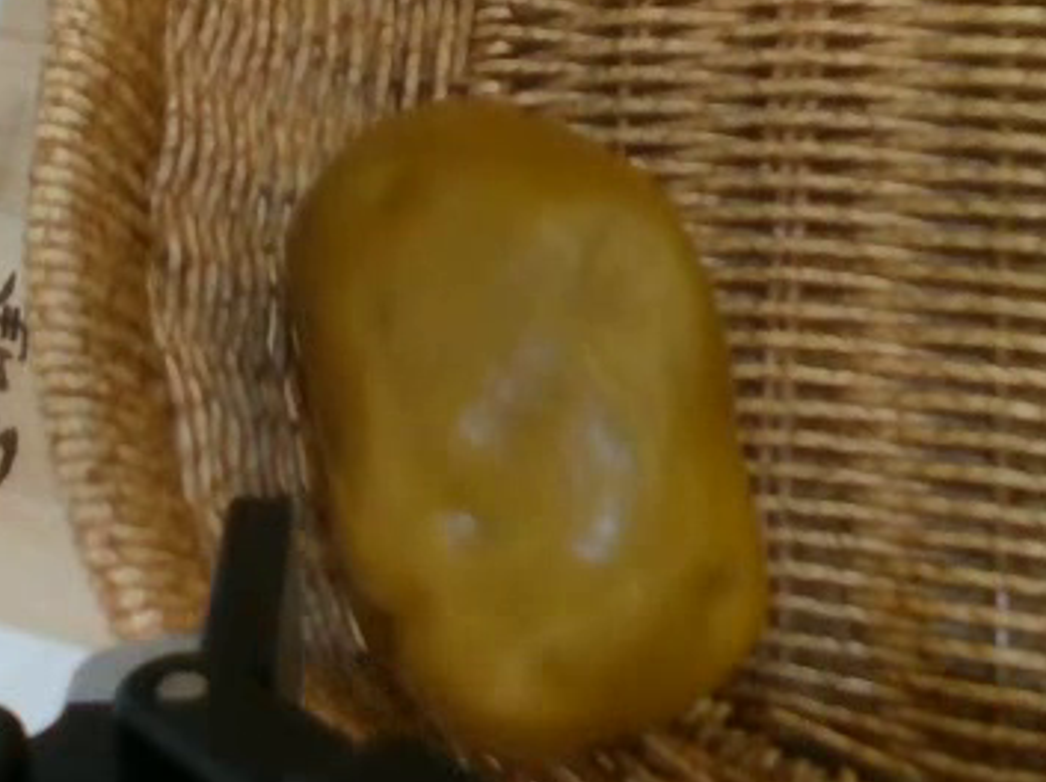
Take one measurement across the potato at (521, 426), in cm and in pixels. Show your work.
Real size ≈ 9.1 cm
Endpoints: (462, 101), (580, 751)
Size in the image = sqrt((580 - 462)^2 + (751 - 101)^2) = 661 px
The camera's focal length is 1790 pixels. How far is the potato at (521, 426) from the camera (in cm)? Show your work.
Distance from the camera = focal length * real size / size in the image = 1790 * 9.1 / 661 = 24.6 cm
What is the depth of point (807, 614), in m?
0.265
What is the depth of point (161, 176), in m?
0.257
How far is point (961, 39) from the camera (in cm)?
28.1
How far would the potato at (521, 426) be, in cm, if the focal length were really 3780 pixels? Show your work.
Distance from the camera = focal length * real size / size in the image = 3780 * 9.1 / 661 = 52.0 cm
